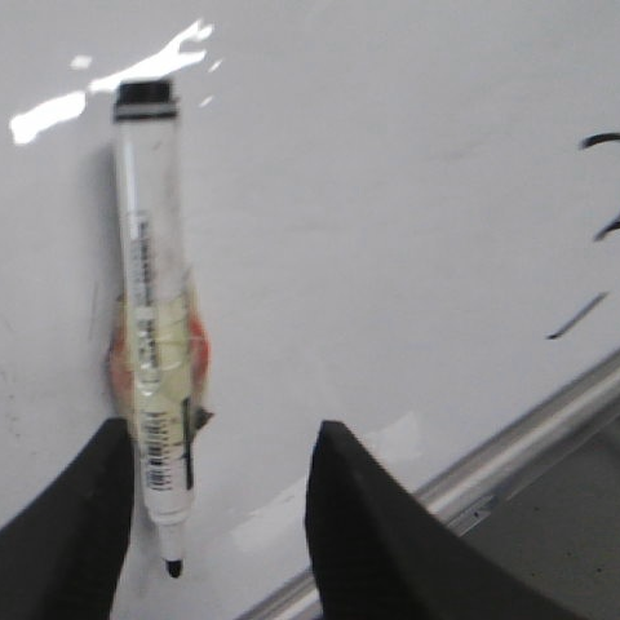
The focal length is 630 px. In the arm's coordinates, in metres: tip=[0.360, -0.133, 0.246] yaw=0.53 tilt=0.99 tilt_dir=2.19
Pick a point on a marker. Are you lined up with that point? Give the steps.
Marker: at (160, 345)
Spot straight below the gripper: (256, 602)
Error right in the picture: about -0.019 m
Error up in the picture: about 0.043 m
Picture right, in the arm's axes = (cos(yaw), sin(yaw)) = (cos(0.53), sin(0.53)) = (0.863, 0.506)
Picture up, in the arm's axes = (-sin(yaw), cos(yaw)) = (-0.506, 0.863)
Move = error right * picture right + error up * picture up = -0.019 * (0.863, 0.506) + 0.043 * (-0.506, 0.863) = (-0.038, 0.027) m
Goal = tip + move = (0.360, -0.133) + (-0.038, 0.027) = (0.322, -0.106) m
Length of the move = sqrt((-0.038)^2 + 0.027^2) = 0.047 m
Lined up (within 0.02 m)? 0.047 >= 0.02, so no
